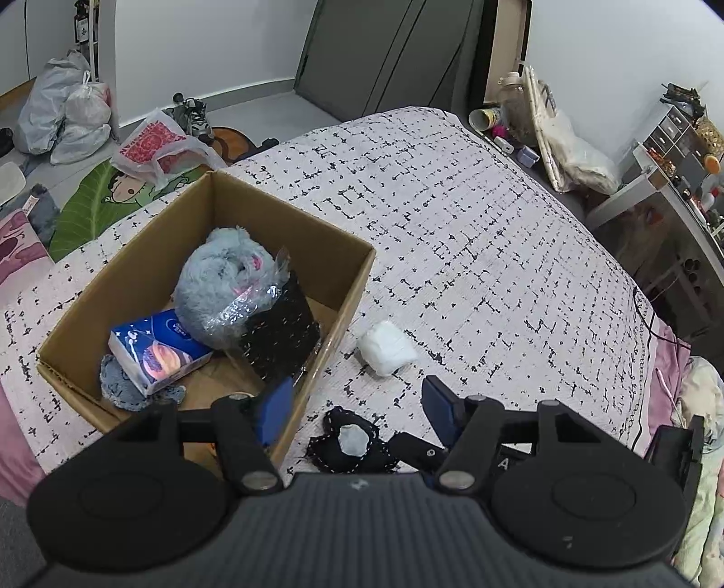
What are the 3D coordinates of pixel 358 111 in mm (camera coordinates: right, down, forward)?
(-3, -852, 1339)

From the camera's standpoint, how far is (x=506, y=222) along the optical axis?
0.49m

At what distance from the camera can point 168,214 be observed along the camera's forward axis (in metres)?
0.21

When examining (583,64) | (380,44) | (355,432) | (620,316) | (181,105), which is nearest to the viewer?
(355,432)

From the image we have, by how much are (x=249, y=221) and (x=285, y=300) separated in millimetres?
81

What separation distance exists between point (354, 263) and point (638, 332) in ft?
1.91

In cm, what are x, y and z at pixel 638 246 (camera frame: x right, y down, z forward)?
(85.5, -16.9, 75.6)

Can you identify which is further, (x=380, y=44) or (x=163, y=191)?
(x=380, y=44)

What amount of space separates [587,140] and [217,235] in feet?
3.73

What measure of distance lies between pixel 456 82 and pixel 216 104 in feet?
3.35

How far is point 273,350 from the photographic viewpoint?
9.33 inches

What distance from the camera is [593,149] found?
0.74 meters

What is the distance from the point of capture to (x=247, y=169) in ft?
1.22

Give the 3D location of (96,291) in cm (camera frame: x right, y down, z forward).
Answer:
(-16.7, -0.7, 16.7)

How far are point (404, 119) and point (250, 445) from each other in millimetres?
643

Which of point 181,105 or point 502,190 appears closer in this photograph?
point 502,190

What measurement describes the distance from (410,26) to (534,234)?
1.05m

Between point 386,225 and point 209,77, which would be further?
point 209,77

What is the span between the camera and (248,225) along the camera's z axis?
10.60 inches

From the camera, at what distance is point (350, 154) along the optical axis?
0.46m

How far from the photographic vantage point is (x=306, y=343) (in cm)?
26.0

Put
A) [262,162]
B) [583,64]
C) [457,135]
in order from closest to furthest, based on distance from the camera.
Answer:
1. [262,162]
2. [457,135]
3. [583,64]

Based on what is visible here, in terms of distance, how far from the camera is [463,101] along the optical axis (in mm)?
729
